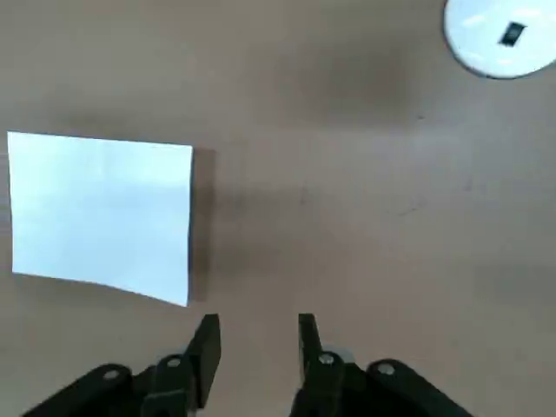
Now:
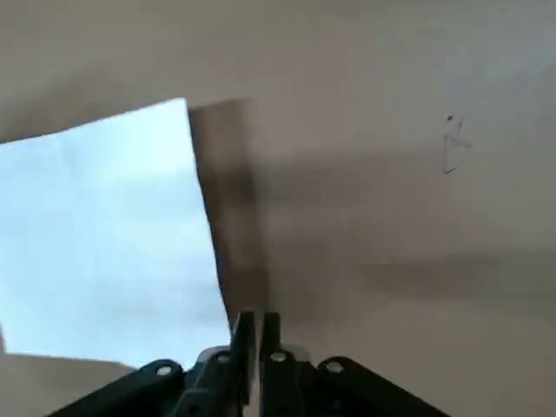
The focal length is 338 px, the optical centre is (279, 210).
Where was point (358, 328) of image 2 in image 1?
[257, 273]
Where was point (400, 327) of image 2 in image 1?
[276, 274]
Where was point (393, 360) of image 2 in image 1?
[271, 291]
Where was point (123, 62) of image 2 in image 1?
[166, 122]
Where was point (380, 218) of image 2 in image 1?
[275, 222]
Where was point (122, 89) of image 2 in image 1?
[161, 135]
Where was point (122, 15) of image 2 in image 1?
[171, 101]
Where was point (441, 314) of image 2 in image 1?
[295, 269]
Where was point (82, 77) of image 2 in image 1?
[139, 122]
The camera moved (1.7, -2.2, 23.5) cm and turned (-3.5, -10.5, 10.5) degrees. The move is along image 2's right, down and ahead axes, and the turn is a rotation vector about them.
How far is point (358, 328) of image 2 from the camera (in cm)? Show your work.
In image 1: (257, 273)
Lens distortion: small
With the camera's turn undone = (257, 273) rotated by (3.5, 10.5, -10.5) degrees = (329, 250)
Shift in y = 250 - 328 = -78 px
Pixels from centre = 250 - 210 = 40 px
Depth = (focal length × move down - pixels from centre × move ahead) / shift = (338 × (-2.2) - 40 × 23.5) / (-78) = (-743.6 - 940) / (-78) = -1683.6 / (-78) = 21.6 cm
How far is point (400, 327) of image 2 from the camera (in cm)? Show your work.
In image 1: (276, 274)
Lens distortion: small
With the camera's turn undone = (276, 274) rotated by (3.5, 10.5, -10.5) degrees = (348, 248)
Shift in y = 248 - 327 = -79 px
Pixels from centre = 248 - 210 = 38 px
Depth = (focal length × move down - pixels from centre × move ahead) / shift = (338 × (-2.2) - 38 × 23.5) / (-79) = (-743.6 - 893) / (-79) = -1636.6 / (-79) = 20.7 cm
